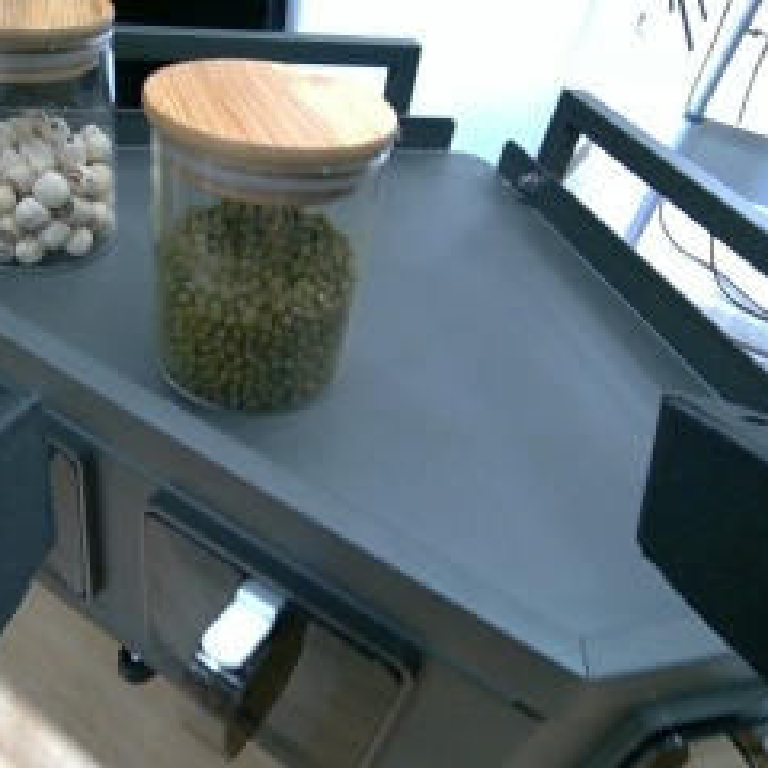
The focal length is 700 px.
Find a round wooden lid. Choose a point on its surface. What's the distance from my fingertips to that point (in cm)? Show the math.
Where the fingertips would meet: at (338, 423), depth ≈ 11.2 cm
Round wooden lid: at (267, 116), depth ≈ 17.2 cm
Forward = object depth − fingertip depth = 17.2 − 11.2 = 6.0 cm
Right of the fingertips ≈ -1.3 cm
Down from the fingertips ≈ -7.2 cm
Total distance = √(forward² + right² + down²) = √(6.0² + (-1.3)² + (-7.2)²) = 9.5 cm
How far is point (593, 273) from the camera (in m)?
0.307
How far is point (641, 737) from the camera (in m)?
0.164
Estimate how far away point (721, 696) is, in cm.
16.6
